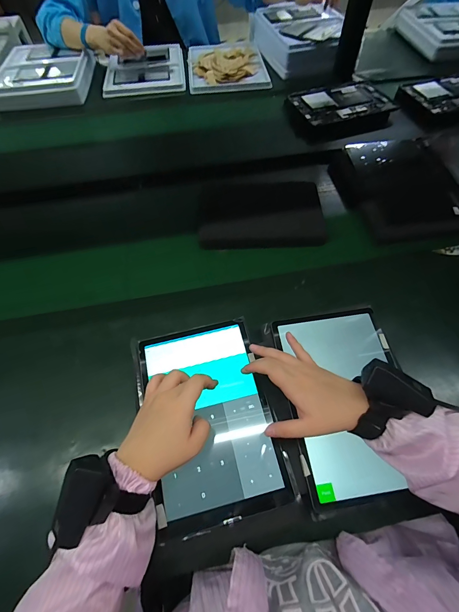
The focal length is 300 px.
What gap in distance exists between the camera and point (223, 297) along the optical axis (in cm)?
53.4

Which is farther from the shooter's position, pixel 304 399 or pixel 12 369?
pixel 12 369

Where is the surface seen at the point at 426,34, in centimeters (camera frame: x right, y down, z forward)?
(63.9, -88.1, 98.4)

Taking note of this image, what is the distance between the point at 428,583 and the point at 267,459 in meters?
0.183

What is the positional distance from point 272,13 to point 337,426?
4.640 ft

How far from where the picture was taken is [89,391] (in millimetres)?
459

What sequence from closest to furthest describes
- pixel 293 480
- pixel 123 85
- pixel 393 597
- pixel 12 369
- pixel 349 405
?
1. pixel 393 597
2. pixel 349 405
3. pixel 293 480
4. pixel 12 369
5. pixel 123 85

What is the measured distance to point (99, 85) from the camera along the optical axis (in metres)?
0.932

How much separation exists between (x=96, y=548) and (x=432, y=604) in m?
0.274

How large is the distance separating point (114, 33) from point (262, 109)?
0.479 metres

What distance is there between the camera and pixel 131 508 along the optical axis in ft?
1.007

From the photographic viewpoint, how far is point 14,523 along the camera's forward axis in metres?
0.385

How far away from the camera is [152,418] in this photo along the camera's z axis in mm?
339

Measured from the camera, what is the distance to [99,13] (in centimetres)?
100.5

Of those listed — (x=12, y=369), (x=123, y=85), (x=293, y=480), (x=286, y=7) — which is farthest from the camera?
(x=286, y=7)

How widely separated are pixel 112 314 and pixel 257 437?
0.294 meters

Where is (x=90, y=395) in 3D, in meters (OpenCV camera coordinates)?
(-0.208, 0.135, 0.456)

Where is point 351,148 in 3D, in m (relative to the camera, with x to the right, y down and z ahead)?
(0.281, -0.362, 0.699)

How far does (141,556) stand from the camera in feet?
0.988

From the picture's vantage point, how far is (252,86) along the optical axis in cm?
89.9

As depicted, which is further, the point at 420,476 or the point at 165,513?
the point at 165,513

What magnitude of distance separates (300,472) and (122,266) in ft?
1.505
